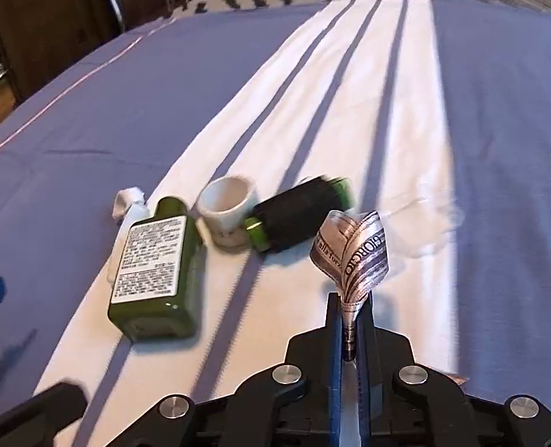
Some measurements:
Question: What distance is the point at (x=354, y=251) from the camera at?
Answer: Close to 11.9 centimetres.

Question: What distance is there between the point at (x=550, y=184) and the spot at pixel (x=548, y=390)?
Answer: They're about 13.6 centimetres apart.

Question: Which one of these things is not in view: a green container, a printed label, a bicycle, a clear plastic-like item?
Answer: Bicycle

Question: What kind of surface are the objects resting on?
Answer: Blue and white striped fabric

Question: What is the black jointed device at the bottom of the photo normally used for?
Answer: Gripping and picking up objects

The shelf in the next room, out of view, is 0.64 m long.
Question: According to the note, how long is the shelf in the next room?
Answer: 0.64 m

